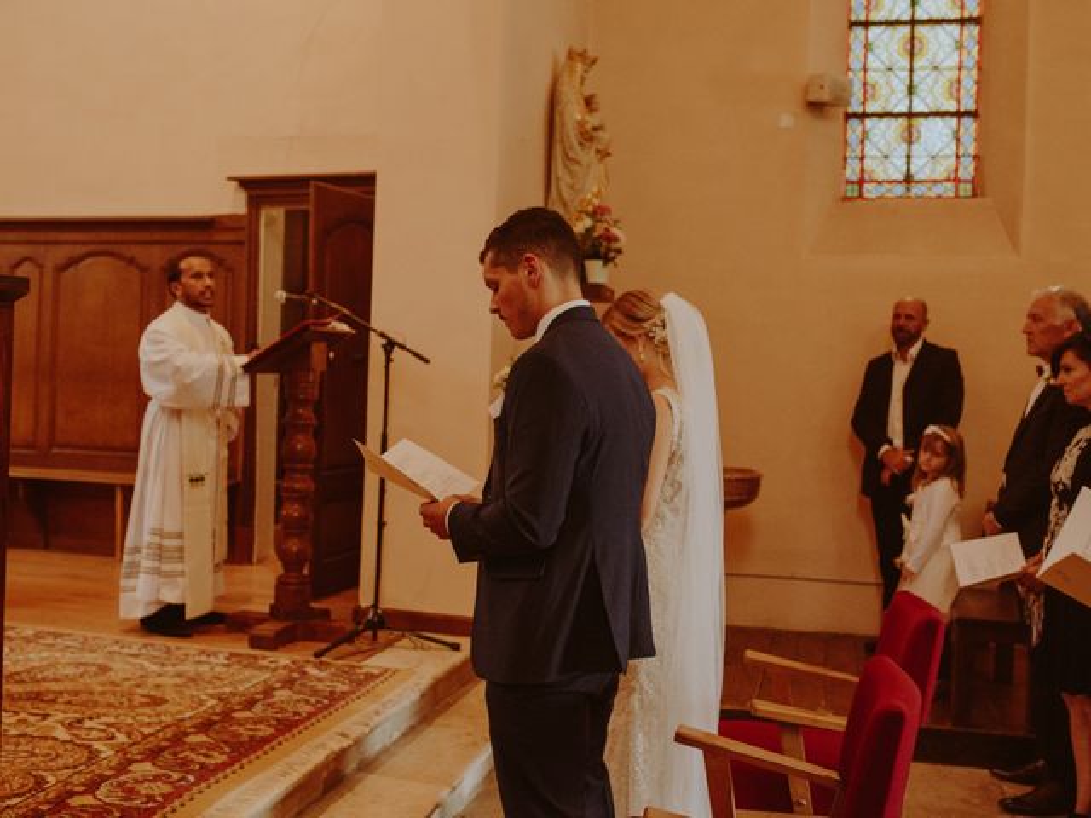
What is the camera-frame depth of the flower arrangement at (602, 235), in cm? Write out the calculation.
Opposite edges: (590, 196), (609, 265)
Real size parallel to the image plane ≈ 35.9 cm
Apparent size = √((609 - 590)² + (265 - 196)²) = 72 px
Focal length ≈ 1170 px
Depth = focal length · real size / apparent size = 1170 · 35.9 / 72 = 583.4 cm
